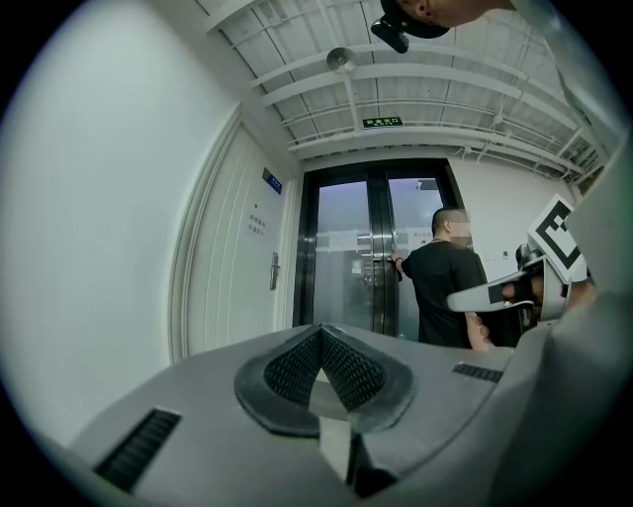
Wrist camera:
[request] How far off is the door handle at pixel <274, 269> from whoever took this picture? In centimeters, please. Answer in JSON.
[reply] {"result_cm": 131.6}
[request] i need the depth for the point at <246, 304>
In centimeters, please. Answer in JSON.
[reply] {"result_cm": 98.3}
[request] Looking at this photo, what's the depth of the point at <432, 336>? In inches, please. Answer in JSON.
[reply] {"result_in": 22.4}
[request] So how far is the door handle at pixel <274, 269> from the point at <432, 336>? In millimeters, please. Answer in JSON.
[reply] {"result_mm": 1239}
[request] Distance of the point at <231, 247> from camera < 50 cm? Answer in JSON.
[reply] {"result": false}
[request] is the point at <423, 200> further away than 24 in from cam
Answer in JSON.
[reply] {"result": true}
